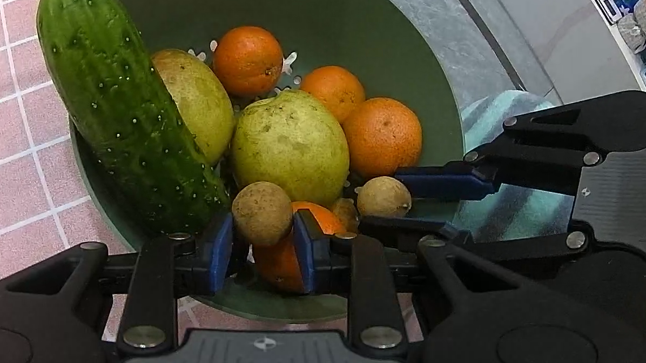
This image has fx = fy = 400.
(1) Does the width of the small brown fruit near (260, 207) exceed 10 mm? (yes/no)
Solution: Yes
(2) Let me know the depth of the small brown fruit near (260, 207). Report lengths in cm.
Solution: 14.9 cm
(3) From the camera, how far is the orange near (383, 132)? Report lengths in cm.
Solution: 20.8 cm
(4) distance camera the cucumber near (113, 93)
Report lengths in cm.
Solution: 12.3 cm
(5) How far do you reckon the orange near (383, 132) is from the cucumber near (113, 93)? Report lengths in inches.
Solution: 5.6 in
